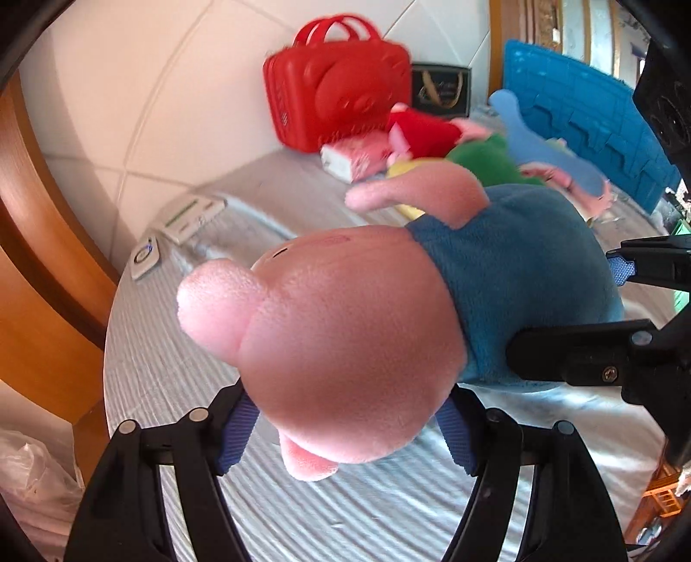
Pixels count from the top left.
Determine whether the surface at [316, 287] is located at a distance greater than 4 cm from the camera. Return a boolean.
True
Which one's further back, the surface at [536, 197] or the surface at [328, 103]?
surface at [328, 103]
Depth of the surface at [169, 395] from the viewer? Give it in centimetres. Just the number.
20.3
